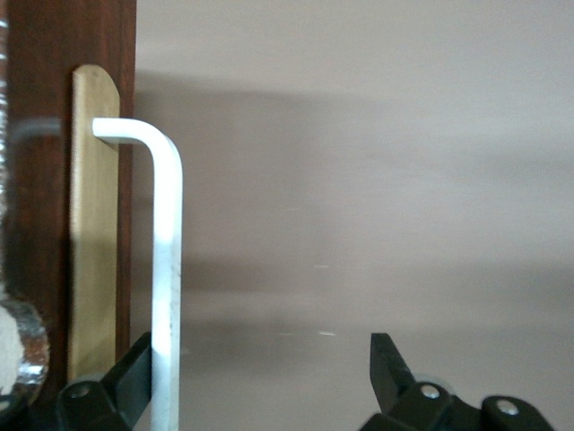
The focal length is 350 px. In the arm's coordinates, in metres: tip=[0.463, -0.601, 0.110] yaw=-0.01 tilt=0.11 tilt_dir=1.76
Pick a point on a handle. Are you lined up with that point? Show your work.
Handle: at (167, 269)
Spot straight below the gripper: (280, 299)
Gap right in the image ≈ -0.033 m
Gap up in the image ≈ 0.044 m
Image right, in the arm's axes = (cos(yaw), sin(yaw)) = (cos(-0.01), sin(-0.01)) = (1.000, -0.010)
Image up, in the arm's axes = (-sin(yaw), cos(yaw)) = (0.010, 1.000)
Move = gap right × image right + gap up × image up = -0.033 × (1.000, -0.010) + 0.044 × (0.010, 1.000) = (-0.033, 0.044) m
New position = tip + move = (0.463, -0.601) + (-0.033, 0.044) = (0.430, -0.557) m
Length of the move = √((-0.033)² + 0.044²) = 0.055 m
Lined up (within 0.02 m)? 0.055 ≥ 0.02, so no
